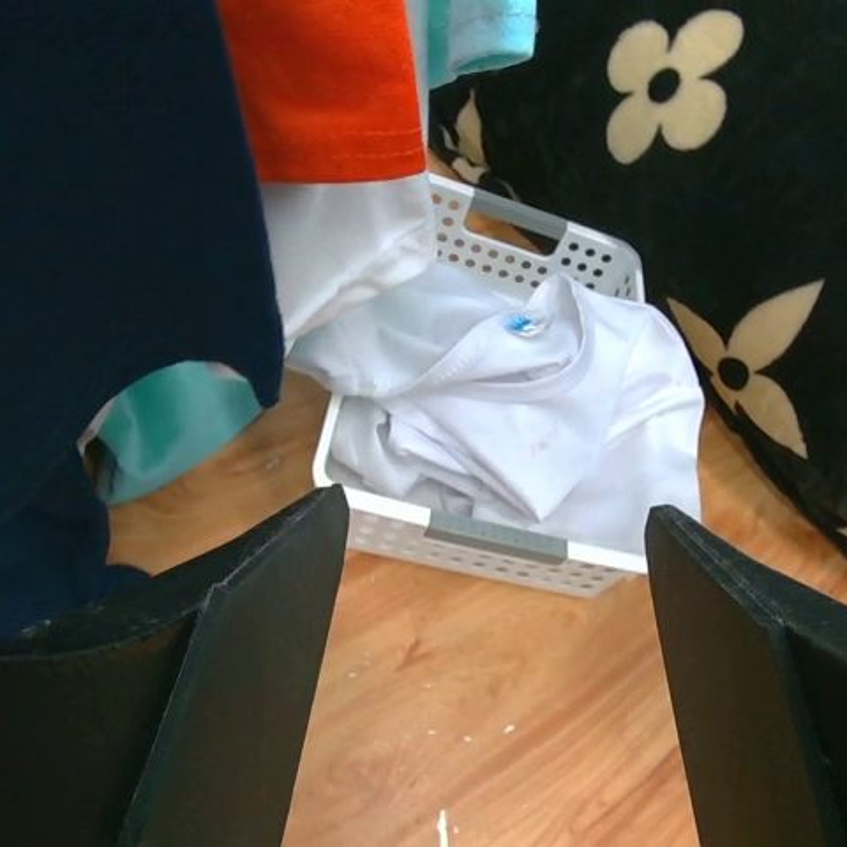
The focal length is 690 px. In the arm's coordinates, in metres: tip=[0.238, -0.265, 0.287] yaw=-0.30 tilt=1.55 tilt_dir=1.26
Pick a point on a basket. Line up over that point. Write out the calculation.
Basket: at (387, 528)
Spot straight below the gripper: (314, 777)
Offset right in the picture ≈ 0.011 m
Offset up in the picture ≈ 0.120 m
Picture right, in the arm's axes = (cos(yaw), sin(yaw)) = (cos(-0.30), sin(-0.30)) = (0.955, -0.296)
Picture up, in the arm's axes = (-sin(yaw), cos(yaw)) = (0.296, 0.955)
Move = offset right × picture right + offset up × picture up = 0.011 × (0.955, -0.296) + 0.120 × (0.296, 0.955) = (0.046, 0.111) m
New position = tip + move = (0.238, -0.265) + (0.046, 0.111) = (0.284, -0.154) m
Distance to move = √(0.046² + 0.111²) = 0.120 m
Lined up before the move (within 0.02 m)? 0.120 ≥ 0.02, so no
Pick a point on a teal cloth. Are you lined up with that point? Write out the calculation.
Teal cloth: at (477, 36)
Spot straight below the gripper: (314, 777)
Offset right in the picture ≈ -0.026 m (measured parallel to the ground, though from here the point appears right of the landing spot)
Offset up in the picture ≈ 0.100 m
Picture right, in the arm's axes = (cos(yaw), sin(yaw)) = (cos(-0.30), sin(-0.30)) = (0.955, -0.296)
Picture up, in the arm's axes = (-sin(yaw), cos(yaw)) = (0.296, 0.955)
Move = offset right × picture right + offset up × picture up = -0.026 × (0.955, -0.296) + 0.100 × (0.296, 0.955) = (0.005, 0.103) m
New position = tip + move = (0.238, -0.265) + (0.005, 0.103) = (0.243, -0.162) m
Distance to move = √(0.005² + 0.103²) = 0.103 m
Lined up (within 0.02 m)? 0.103 ≥ 0.02, so no
